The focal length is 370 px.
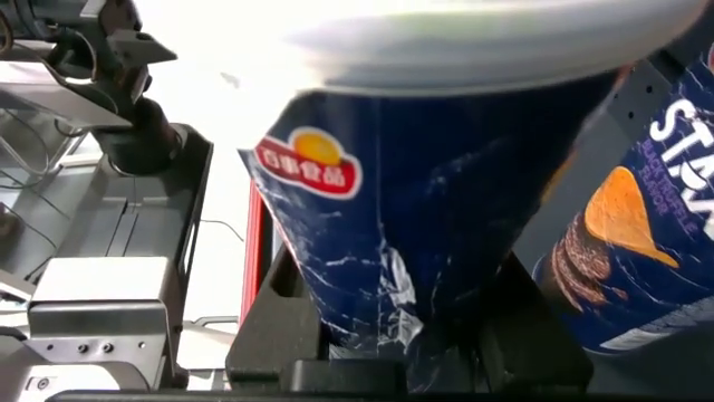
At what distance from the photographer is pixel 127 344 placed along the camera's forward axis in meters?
0.39

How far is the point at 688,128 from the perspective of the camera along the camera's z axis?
0.423 feet

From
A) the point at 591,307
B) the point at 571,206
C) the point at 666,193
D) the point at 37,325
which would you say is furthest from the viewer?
the point at 37,325

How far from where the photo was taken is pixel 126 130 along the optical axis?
42.4 centimetres

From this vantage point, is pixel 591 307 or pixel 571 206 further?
pixel 571 206

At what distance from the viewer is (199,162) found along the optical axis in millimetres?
502

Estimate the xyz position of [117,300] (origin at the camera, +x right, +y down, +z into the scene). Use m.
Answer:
(-0.256, 0.109, 0.393)

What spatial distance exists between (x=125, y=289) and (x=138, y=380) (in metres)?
0.10

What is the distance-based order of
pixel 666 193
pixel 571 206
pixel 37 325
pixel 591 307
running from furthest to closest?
pixel 37 325 → pixel 571 206 → pixel 591 307 → pixel 666 193

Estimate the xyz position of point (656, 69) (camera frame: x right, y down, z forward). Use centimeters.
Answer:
(23.6, -10.2, 28.4)

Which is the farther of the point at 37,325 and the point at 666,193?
the point at 37,325

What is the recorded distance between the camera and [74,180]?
4.721 feet

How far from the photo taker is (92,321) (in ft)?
1.29

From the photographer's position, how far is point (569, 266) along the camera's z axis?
18.8 centimetres

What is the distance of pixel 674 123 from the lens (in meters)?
0.14

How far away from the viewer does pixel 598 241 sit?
0.17 metres

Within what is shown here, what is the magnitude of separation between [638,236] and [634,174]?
0.03 m

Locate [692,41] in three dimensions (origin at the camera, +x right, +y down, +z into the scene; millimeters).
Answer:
(246, -115, 265)

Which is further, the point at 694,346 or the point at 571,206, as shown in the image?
the point at 571,206

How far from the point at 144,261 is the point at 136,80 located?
20.3 cm

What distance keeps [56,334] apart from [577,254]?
1.636 ft

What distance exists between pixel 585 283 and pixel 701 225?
0.216 ft

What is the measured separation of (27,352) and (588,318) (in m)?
0.51
